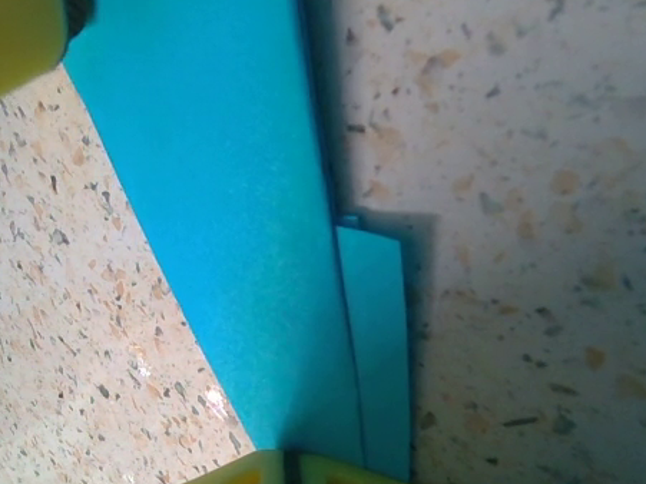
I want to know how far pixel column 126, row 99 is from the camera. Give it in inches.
I'd say 3.3 inches.
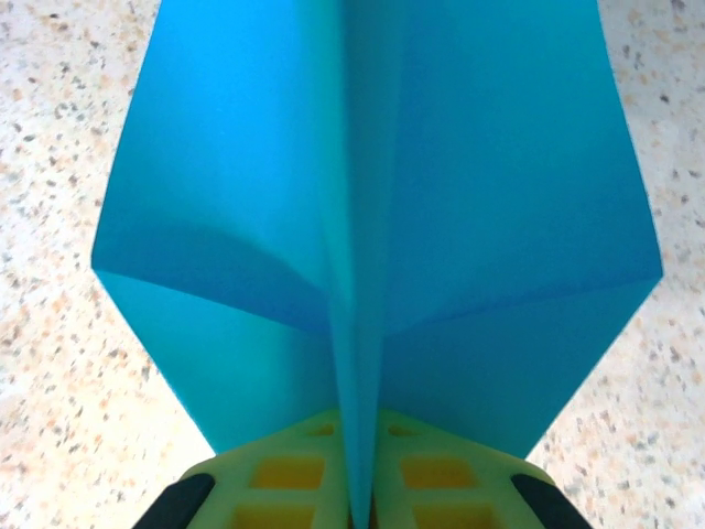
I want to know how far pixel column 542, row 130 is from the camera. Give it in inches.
I'd say 3.7 inches.
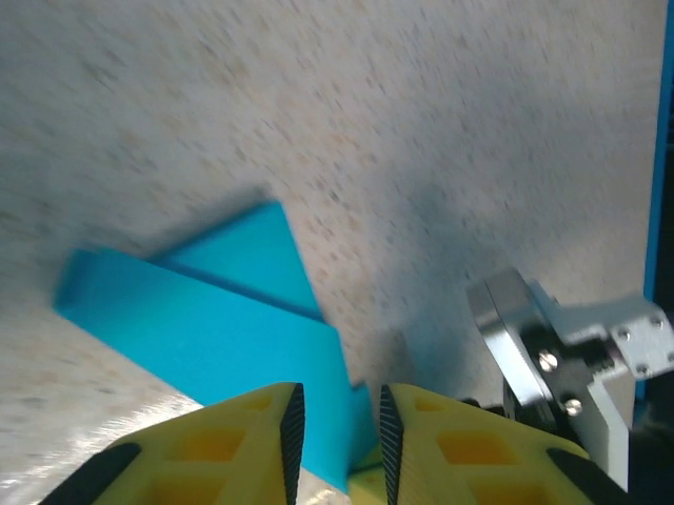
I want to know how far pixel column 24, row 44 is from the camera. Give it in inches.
I'd say 4.0 inches.
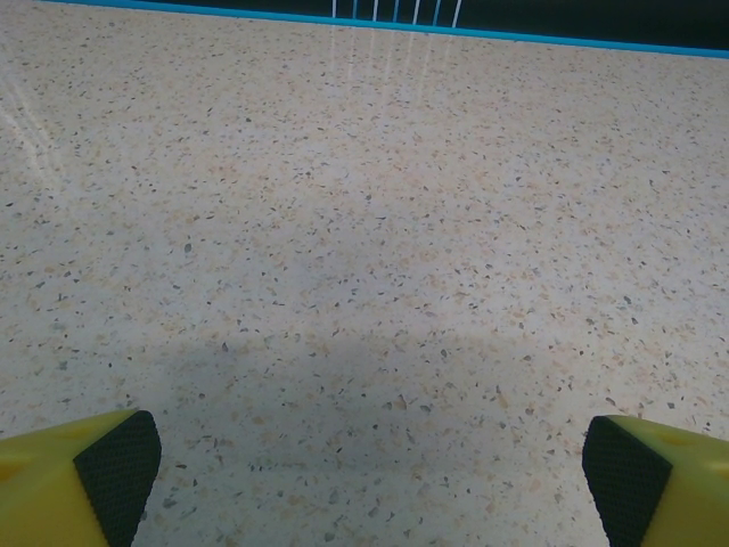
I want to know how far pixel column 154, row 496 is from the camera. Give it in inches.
I'd say 5.7 inches.
